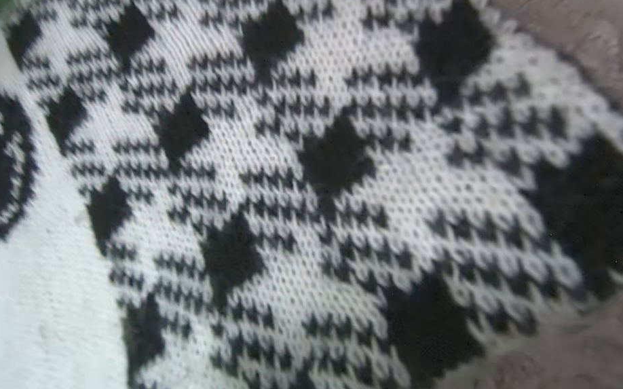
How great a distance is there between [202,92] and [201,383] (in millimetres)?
80

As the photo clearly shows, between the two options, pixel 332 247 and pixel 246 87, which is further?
pixel 246 87

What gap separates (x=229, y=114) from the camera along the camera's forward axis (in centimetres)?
13.6

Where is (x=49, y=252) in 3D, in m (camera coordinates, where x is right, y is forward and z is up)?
(-0.096, 0.164, -0.020)

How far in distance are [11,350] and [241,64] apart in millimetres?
132

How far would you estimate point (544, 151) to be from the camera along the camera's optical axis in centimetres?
9.7

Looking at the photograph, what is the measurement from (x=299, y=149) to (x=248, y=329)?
4.7cm

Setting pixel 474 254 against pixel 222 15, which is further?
pixel 222 15

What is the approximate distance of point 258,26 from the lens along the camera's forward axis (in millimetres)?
135

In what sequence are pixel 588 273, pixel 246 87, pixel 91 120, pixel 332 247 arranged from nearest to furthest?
1. pixel 588 273
2. pixel 332 247
3. pixel 246 87
4. pixel 91 120

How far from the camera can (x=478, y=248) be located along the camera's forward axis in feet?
0.33

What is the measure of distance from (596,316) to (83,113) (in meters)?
0.17

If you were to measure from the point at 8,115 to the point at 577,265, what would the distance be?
204mm

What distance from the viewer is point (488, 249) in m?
0.10

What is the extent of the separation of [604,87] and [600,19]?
0.02 meters

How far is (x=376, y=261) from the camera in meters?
0.11

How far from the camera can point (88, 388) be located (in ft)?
0.49

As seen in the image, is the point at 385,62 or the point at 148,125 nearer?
the point at 385,62

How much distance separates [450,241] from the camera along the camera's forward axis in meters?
0.10

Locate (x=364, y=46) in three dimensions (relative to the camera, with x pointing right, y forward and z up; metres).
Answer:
(0.013, 0.120, 0.036)

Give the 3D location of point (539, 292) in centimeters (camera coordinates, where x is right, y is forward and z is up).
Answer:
(4.6, 9.4, -1.9)

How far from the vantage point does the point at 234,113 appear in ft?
0.44

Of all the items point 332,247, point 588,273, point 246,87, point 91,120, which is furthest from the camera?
point 91,120
